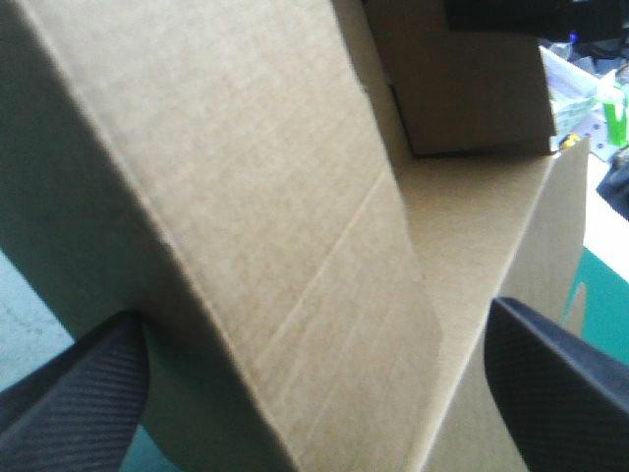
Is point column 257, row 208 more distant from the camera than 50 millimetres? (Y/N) Y
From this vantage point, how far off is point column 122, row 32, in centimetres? 8.8 centimetres
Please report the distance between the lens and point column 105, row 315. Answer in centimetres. 14.3 centimetres
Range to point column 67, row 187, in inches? 4.1 inches
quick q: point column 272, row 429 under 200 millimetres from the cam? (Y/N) Y
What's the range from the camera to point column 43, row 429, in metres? 0.076 metres
